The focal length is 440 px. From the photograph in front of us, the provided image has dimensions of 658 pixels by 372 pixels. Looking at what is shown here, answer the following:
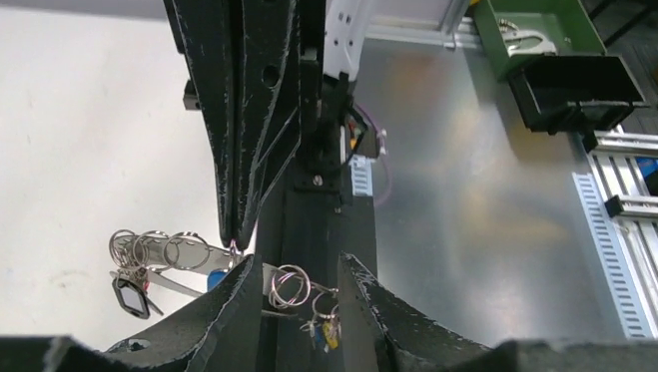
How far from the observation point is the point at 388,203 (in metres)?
0.647

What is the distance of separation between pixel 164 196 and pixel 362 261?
29.0 centimetres

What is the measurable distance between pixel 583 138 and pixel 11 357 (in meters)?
0.879

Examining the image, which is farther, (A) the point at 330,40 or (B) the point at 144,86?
(B) the point at 144,86

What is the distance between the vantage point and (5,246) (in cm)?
52.5

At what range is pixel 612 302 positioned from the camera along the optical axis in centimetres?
61.7

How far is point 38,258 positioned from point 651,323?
2.718 feet

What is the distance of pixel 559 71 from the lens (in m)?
0.780

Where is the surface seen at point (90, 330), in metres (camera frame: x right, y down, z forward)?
(-0.283, 0.171, 0.488)

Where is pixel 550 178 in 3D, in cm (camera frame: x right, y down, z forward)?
(35.8, -1.2, 71.8)

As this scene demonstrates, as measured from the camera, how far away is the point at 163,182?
608mm

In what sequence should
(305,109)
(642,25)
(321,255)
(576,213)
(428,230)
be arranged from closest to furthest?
(305,109), (321,255), (428,230), (576,213), (642,25)

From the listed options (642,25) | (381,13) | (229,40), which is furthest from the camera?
(642,25)

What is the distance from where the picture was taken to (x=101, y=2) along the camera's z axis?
2.580ft

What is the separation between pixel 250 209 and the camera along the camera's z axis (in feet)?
0.669

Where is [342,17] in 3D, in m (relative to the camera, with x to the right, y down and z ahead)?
(0.015, -0.195, 0.514)

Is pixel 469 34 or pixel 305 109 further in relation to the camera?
pixel 469 34

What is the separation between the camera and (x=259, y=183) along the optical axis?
8.59 inches

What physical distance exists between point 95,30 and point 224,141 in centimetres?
69.6

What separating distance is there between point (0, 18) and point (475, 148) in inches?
32.88

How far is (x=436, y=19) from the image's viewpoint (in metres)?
0.850

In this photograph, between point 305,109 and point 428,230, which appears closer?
point 305,109

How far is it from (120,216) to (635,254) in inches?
29.67
